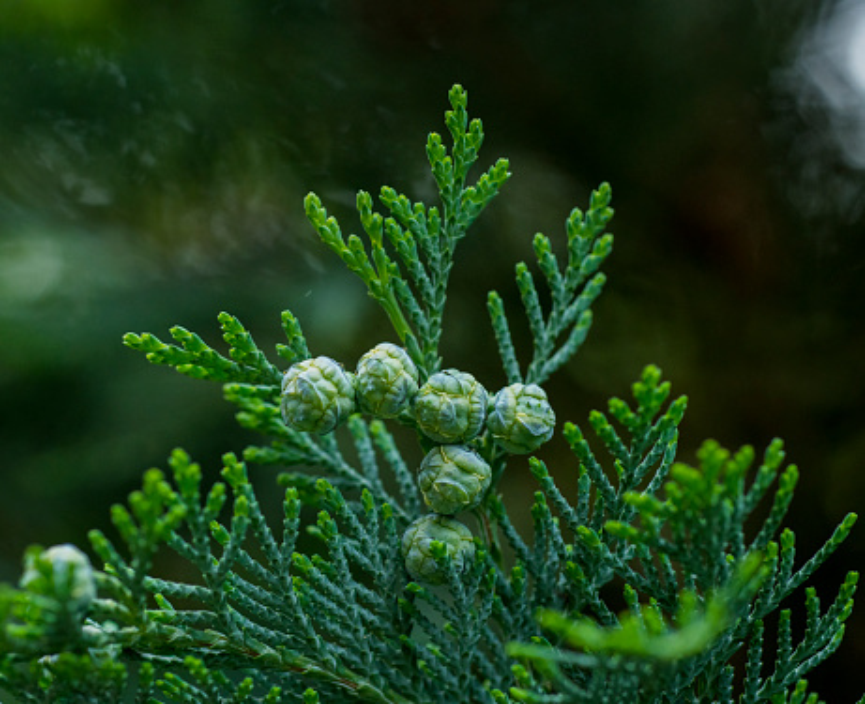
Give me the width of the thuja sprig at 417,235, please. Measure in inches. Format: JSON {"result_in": 0.8}
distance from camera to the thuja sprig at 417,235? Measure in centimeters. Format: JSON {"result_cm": 17.0}
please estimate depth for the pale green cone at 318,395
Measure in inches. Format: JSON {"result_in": 6.1}
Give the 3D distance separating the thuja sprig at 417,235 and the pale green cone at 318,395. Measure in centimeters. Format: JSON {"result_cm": 2.7}
